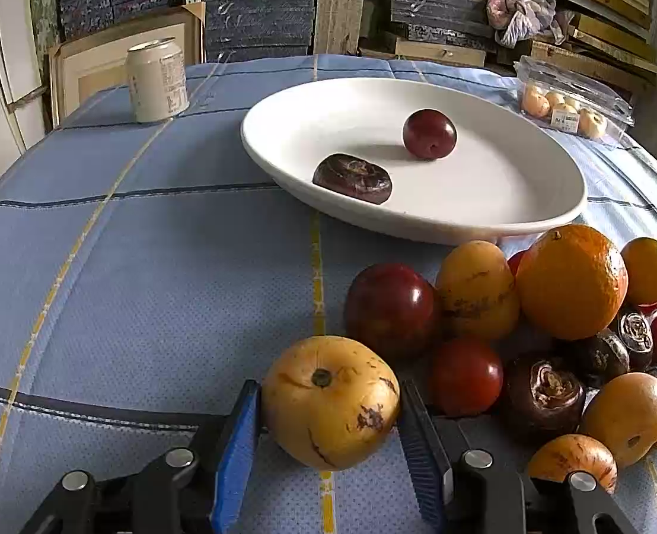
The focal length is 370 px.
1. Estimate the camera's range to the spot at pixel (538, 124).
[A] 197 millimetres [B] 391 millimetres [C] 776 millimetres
B
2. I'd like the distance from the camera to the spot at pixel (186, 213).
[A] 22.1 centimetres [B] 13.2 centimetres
A
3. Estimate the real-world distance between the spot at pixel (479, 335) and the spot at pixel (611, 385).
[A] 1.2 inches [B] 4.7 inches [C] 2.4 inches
C
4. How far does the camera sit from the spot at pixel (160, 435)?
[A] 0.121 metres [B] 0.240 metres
A
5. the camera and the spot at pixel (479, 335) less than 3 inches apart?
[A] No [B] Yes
A
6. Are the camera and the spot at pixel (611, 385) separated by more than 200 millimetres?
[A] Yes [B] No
B
